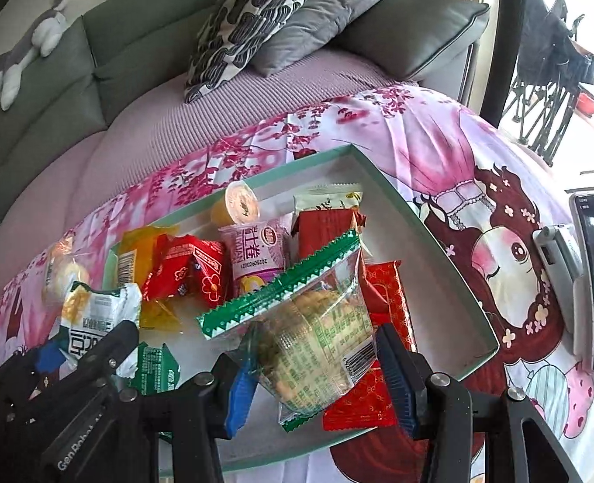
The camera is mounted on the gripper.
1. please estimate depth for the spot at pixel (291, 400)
It's about 9.7 cm away.
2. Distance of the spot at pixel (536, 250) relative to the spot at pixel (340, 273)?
Estimated: 22.9 cm.
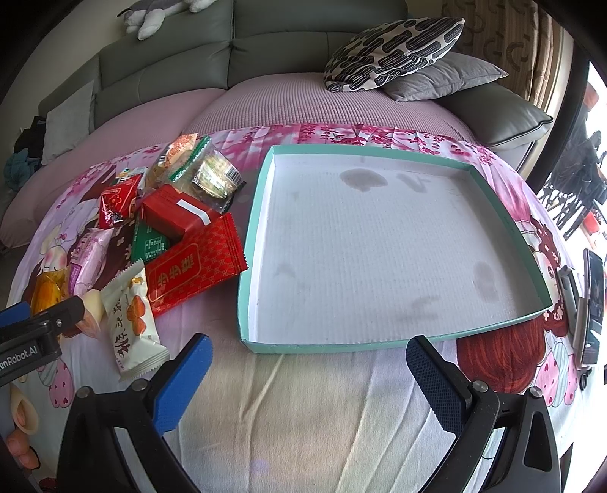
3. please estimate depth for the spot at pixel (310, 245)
It's about 20.9 cm away.
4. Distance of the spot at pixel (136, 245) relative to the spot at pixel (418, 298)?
Estimated: 26.8 cm.
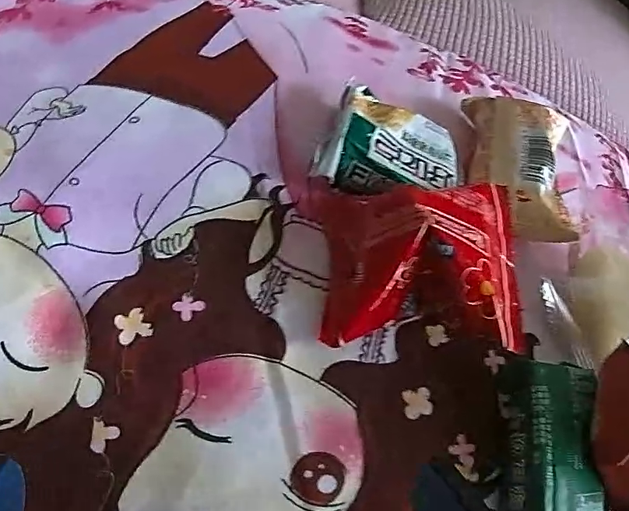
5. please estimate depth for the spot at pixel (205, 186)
It's about 19.4 cm away.
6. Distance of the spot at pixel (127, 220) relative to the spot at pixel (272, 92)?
Estimated: 10.5 cm.
